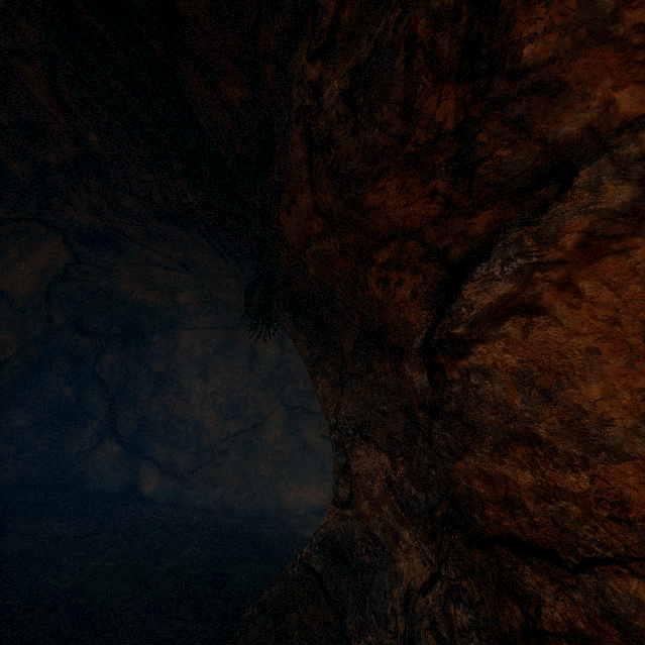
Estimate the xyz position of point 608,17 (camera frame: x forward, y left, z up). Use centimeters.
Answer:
(102, -90, 96)

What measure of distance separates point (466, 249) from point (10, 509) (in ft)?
25.9

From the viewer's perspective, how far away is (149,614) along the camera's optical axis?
3.48 meters

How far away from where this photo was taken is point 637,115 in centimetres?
105

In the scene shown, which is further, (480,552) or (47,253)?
(47,253)

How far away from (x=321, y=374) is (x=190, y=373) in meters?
5.65

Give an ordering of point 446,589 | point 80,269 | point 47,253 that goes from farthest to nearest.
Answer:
point 80,269 > point 47,253 > point 446,589

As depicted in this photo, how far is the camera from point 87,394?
746 centimetres

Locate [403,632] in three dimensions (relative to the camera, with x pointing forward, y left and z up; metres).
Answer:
(2.07, -0.52, -1.99)

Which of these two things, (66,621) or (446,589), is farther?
(66,621)

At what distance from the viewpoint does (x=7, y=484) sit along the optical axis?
6.58 metres

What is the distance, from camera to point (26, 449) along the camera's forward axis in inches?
272

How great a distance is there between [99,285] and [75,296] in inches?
18.0

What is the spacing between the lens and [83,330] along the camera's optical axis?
6.88m

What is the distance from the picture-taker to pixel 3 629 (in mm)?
2913

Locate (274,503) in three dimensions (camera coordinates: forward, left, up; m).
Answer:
(7.55, 1.13, -4.23)

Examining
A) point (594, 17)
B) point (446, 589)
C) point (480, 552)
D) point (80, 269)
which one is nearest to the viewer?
point (594, 17)

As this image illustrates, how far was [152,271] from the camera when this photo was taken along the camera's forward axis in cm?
605

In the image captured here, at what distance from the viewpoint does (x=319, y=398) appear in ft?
12.5

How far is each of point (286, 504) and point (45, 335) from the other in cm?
634

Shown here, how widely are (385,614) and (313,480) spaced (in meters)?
6.31

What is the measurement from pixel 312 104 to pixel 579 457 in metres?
2.15

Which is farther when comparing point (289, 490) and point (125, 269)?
point (289, 490)
